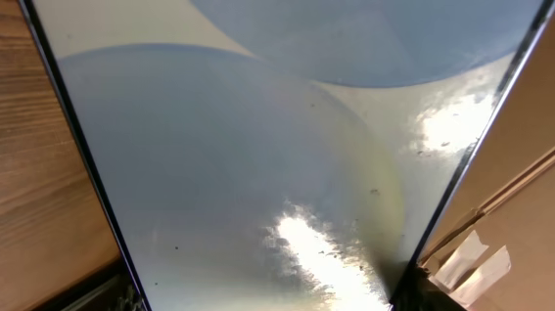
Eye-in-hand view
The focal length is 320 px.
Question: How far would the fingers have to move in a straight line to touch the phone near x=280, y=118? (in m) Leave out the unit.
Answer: 0.056

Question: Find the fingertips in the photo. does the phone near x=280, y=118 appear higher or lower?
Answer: higher

